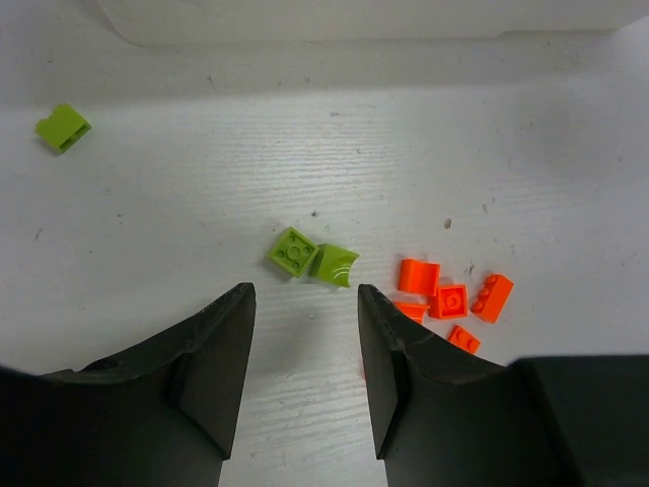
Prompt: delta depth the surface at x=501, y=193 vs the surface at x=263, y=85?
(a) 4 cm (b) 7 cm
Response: (a) 4 cm

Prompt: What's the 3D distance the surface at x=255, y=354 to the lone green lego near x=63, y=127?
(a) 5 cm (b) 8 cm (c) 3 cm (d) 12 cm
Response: (d) 12 cm

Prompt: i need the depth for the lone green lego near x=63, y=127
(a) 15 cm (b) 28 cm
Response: (a) 15 cm

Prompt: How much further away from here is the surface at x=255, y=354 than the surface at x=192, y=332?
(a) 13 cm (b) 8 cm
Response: (b) 8 cm

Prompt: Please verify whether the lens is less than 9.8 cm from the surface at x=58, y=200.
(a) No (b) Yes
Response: (a) No

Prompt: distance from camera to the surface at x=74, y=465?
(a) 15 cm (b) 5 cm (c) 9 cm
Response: (b) 5 cm

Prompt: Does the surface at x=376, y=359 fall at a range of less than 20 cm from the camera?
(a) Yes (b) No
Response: (a) Yes

